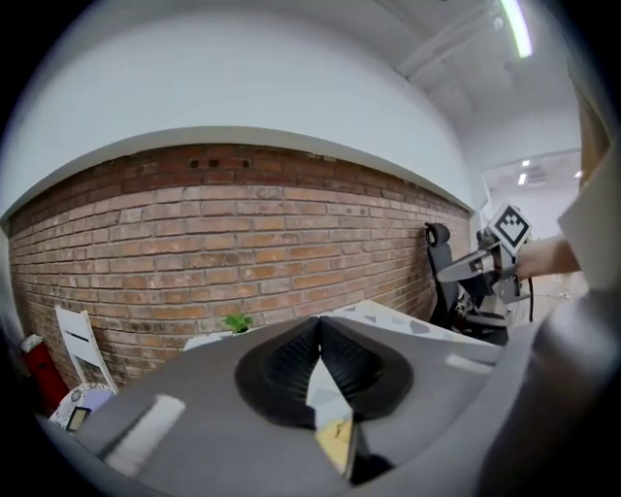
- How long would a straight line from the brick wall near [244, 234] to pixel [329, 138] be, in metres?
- About 0.469 m
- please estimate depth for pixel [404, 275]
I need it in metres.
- About 0.822 m
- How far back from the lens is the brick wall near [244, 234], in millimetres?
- About 488 mm
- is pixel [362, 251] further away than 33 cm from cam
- Yes
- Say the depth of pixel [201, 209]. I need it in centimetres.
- About 42.8 cm
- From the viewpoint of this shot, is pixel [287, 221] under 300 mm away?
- No
